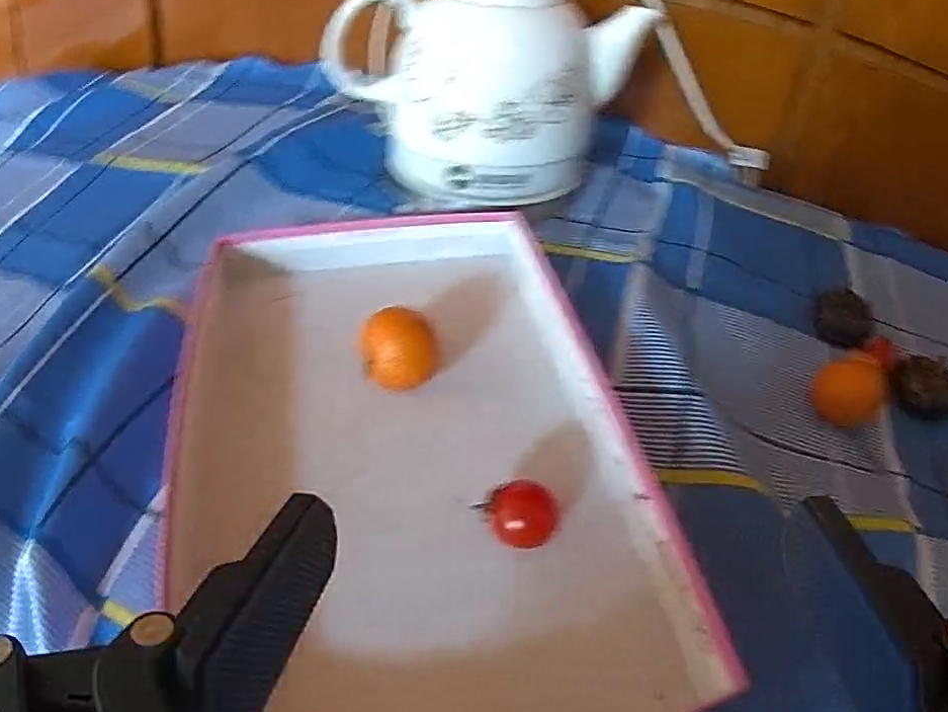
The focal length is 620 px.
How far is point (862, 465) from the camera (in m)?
0.303
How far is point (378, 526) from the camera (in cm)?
23.6
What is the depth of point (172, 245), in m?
0.345
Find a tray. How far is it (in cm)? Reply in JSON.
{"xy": [453, 655], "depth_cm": 19.9}
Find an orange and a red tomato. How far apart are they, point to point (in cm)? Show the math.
Orange: at (398, 339), depth ≈ 27.5 cm
Red tomato: at (521, 513), depth ≈ 22.7 cm
Gap in the image plane ≈ 8.7 cm
Depth gap = 27.5 - 22.7 = 4.8 cm
Total distance = sqrt(gap in the image plane^2 + depth gap^2) = sqrt(8.7^2 + 4.8^2) = 9.9 cm
